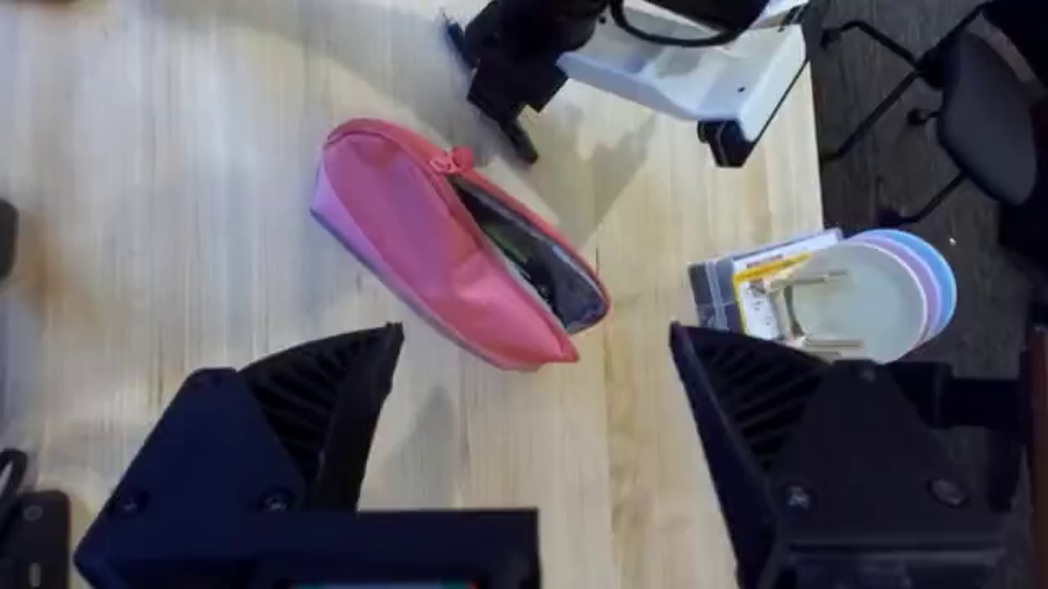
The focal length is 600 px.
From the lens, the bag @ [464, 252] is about 40.1 centimeters away.
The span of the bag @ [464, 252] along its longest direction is 22.8 centimeters.
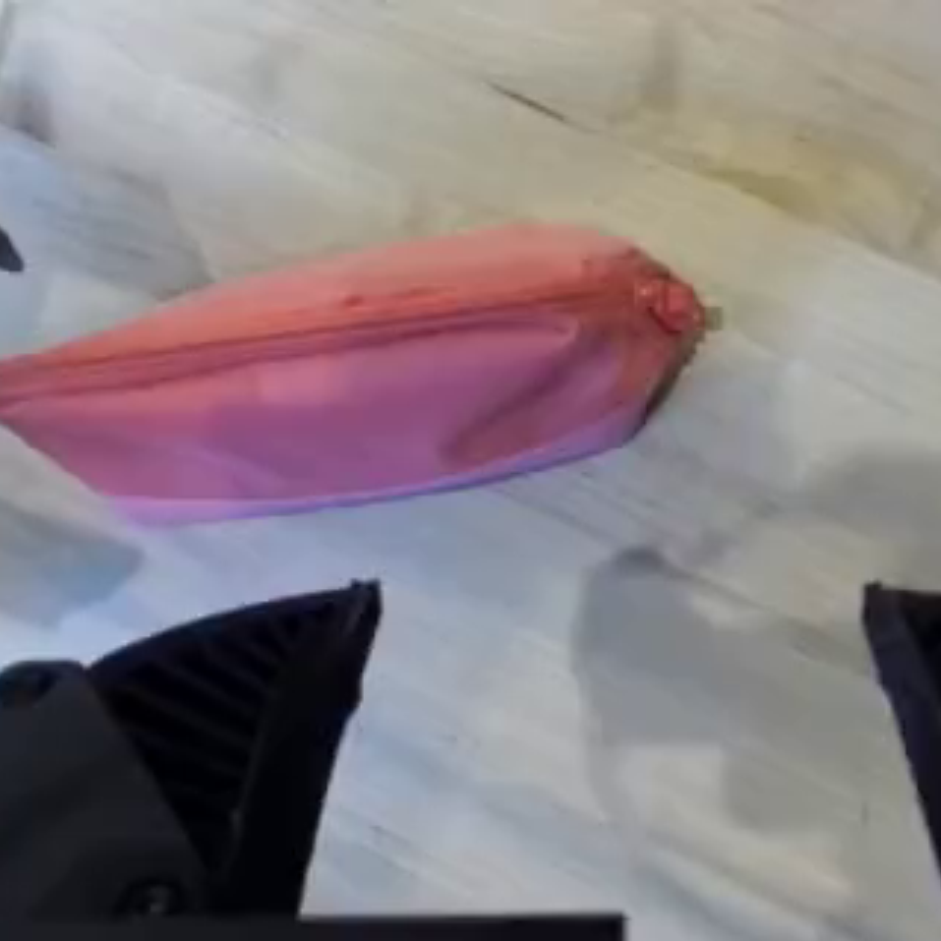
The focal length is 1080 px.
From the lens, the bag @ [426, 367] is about 32.4 centimeters away.
